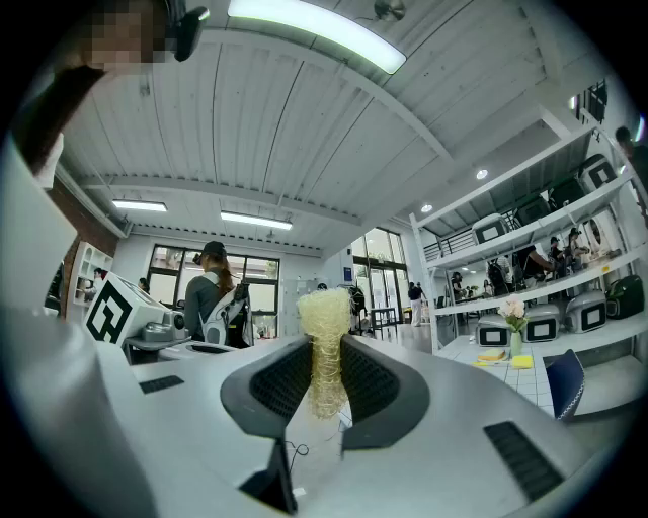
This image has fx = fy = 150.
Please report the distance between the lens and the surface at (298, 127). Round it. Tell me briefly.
I'd estimate 1.3 m.
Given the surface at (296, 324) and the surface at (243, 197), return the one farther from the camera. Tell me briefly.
The surface at (296, 324) is farther.
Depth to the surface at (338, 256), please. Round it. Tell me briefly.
About 4.9 m.
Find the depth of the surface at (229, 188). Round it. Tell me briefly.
2.0 m from the camera.
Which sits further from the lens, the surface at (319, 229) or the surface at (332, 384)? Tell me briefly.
The surface at (319, 229) lies farther out.
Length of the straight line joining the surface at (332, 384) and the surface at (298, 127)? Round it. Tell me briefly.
Best guess: 2.0 m.
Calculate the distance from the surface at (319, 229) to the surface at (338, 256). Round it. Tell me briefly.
About 1.6 m apart.
